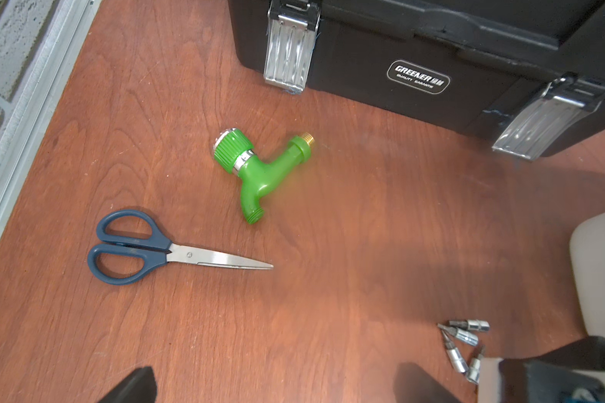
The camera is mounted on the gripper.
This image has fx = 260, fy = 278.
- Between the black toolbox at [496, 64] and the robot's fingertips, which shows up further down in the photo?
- The robot's fingertips are further down in the photo.
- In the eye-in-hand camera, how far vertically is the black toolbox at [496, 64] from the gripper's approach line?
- Relative to where the jaws point in the wrist view, the black toolbox is 0.105 m up.
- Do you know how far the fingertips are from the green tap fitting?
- The Euclidean distance from the gripper fingertips to the green tap fitting is 0.184 m.
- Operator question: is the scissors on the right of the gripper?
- no
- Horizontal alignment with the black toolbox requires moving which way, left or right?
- In the photo, the black toolbox is found to the right of the gripper.
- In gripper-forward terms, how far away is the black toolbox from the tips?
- Along the gripper's pointing direction, the black toolbox lies ahead of the fingertips by 0.191 m.
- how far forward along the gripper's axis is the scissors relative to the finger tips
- Ignoring sideways offset, the scissors are ahead of the fingertips along the approach axis by 0.147 m.
